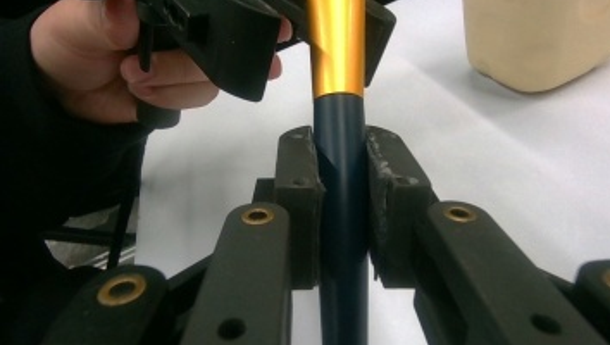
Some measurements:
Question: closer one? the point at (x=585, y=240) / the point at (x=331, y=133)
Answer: the point at (x=331, y=133)

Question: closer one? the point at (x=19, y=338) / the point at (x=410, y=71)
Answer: the point at (x=19, y=338)

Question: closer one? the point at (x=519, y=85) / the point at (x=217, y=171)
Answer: the point at (x=519, y=85)

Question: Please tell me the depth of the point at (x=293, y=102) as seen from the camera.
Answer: about 37cm

